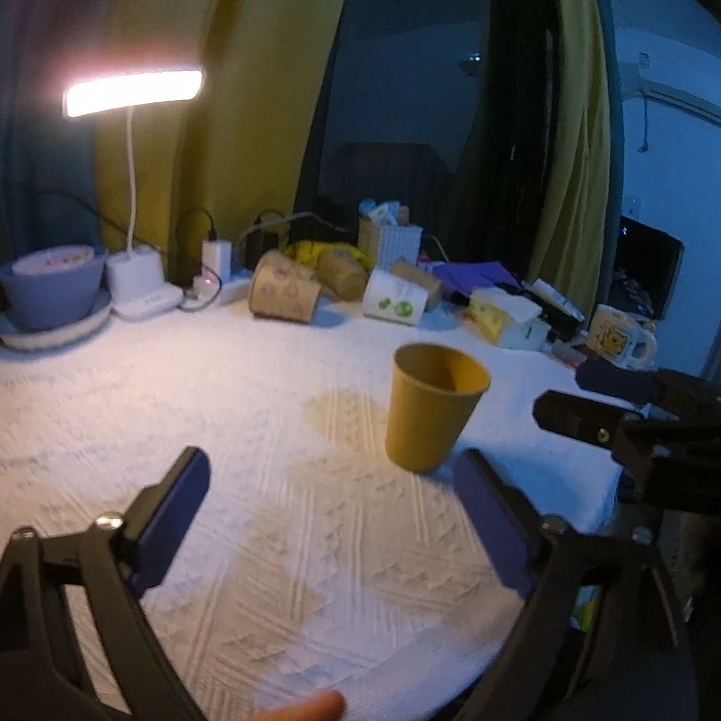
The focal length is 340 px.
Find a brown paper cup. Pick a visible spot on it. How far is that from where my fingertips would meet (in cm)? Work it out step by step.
Where the fingertips would meet: at (328, 450), depth ≈ 13.1 cm
Brown paper cup: at (423, 407), depth ≈ 21.0 cm
Forward = object depth - fingertip depth = 21.0 - 13.1 = 7.9 cm
Right of the fingertips ≈ 6.0 cm
Down from the fingertips ≈ -0.6 cm
Straight-line distance = sqrt(forward^2 + right^2 + down^2) = sqrt(7.9^2 + 6.0^2 + (-0.6)^2) = 9.9 cm
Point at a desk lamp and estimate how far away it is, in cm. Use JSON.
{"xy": [140, 291], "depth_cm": 43.2}
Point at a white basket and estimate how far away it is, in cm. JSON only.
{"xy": [389, 243], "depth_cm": 60.6}
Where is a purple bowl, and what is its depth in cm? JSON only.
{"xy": [47, 301], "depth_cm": 29.3}
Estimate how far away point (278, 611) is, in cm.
14.1
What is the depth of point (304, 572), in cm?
16.5
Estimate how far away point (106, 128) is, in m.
0.30
